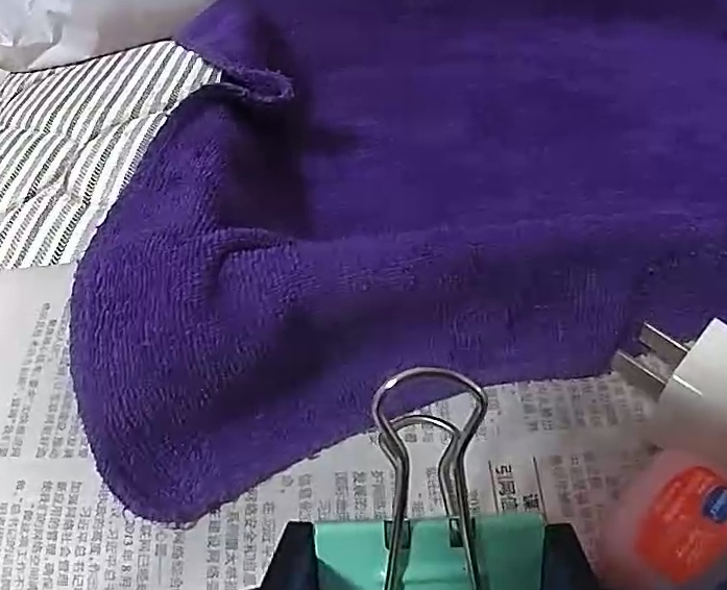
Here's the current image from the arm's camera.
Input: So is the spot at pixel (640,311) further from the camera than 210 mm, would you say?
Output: No.
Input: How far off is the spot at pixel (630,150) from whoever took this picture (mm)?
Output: 213 mm.
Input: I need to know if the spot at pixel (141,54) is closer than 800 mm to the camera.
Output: Yes.
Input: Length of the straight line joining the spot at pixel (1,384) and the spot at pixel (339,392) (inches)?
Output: 4.0 in.
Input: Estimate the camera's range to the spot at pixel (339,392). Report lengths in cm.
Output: 13.7 cm.
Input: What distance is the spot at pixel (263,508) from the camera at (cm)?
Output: 13.1 cm.
